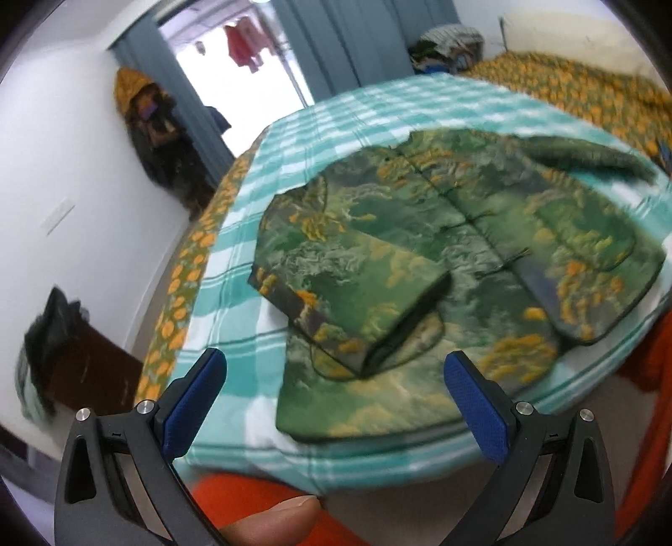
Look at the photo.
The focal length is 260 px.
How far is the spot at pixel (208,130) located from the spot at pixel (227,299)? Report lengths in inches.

Looks like 93.2 inches.

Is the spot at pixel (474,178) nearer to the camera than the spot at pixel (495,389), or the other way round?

the spot at pixel (495,389)

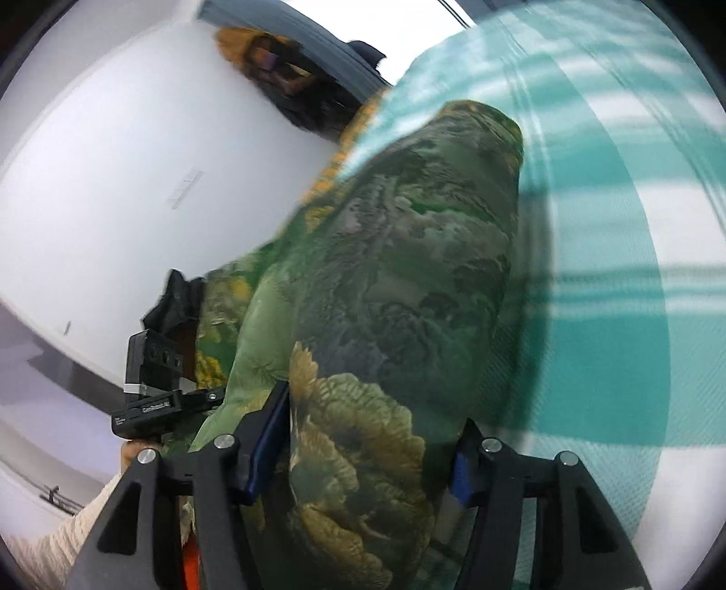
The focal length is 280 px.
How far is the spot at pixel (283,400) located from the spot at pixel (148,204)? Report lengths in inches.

Looks like 75.5 inches.

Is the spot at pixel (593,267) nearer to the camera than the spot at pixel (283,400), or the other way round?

the spot at pixel (283,400)

